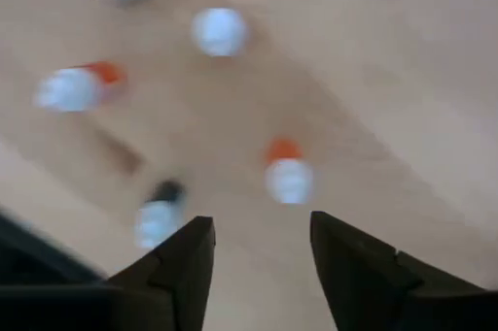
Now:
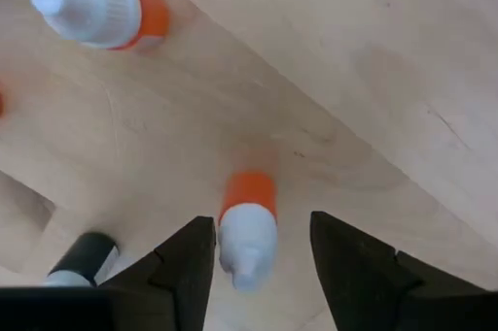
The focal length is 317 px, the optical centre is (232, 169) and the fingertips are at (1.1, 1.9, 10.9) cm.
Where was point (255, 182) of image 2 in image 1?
[287, 146]
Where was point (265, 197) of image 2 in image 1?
[295, 154]
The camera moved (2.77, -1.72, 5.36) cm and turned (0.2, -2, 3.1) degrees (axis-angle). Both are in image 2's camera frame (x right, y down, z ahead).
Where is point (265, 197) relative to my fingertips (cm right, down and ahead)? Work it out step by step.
Match in image 1: (295, 154)
Lens distortion: small
Corrected for the turn = (295, 154) rotated by (-0.2, 2, -3.1) degrees = (306, 151)
Disparity in y = 151 - 197 = -46 px
Pixels from centre = 151 - 169 = -18 px
Depth = (focal length * move down - pixels from centre * move ahead) / disparity = (317 * (-1.72) - (-18) * 5.36) / (-46) = (-545.24 - (-96.48)) / (-46) = -448.76 / (-46) = 9.8 cm
Right of the camera = (x - centre x) * depth / focal length = (265 - 232) * 9.8 / 317 = 1.0 cm
Down from the camera = (y - centre y) * depth / focal length = (197 - 169) * 9.8 / 317 = 0.9 cm
From the fingertips = (right, down, depth) - fingertips = (1.0, 0.9, 9.8) - (1.1, 1.9, 10.9) = (-0.1, -1.0, -1.1) cm
If I closed now, would that point be between the fingertips? maybe
